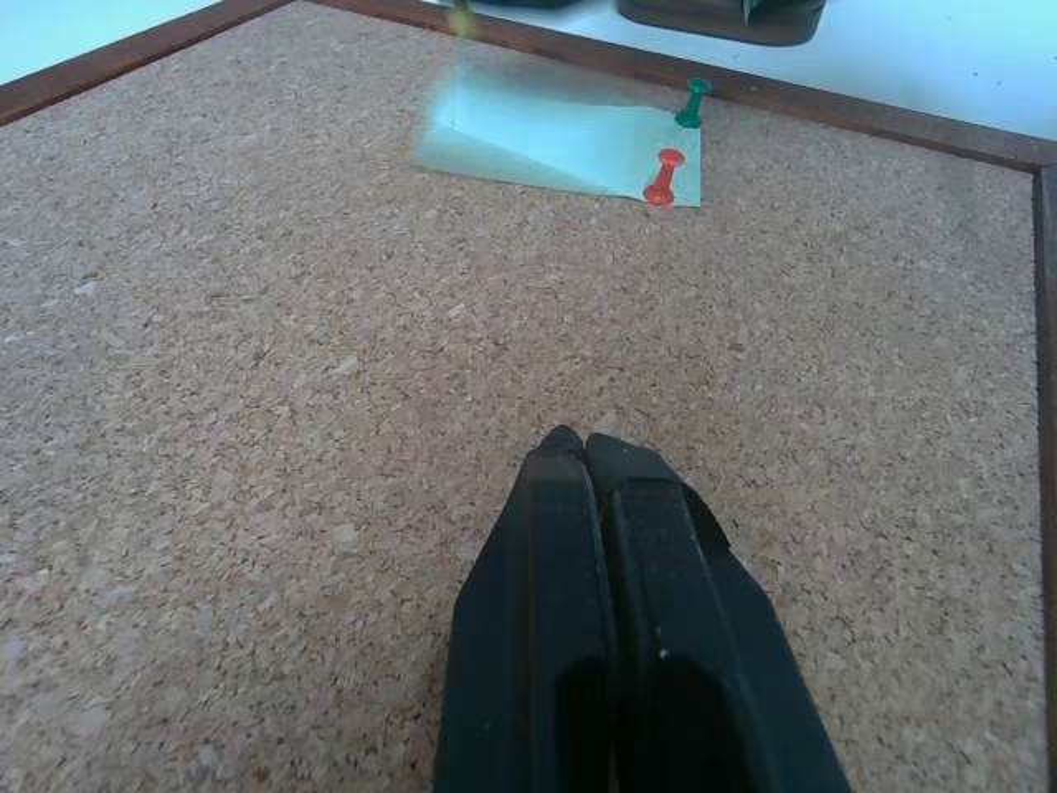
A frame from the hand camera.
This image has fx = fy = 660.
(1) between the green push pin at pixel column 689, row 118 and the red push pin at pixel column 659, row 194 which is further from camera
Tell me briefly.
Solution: Probably the green push pin.
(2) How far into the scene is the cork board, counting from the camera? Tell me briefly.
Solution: About 0.12m from the camera.
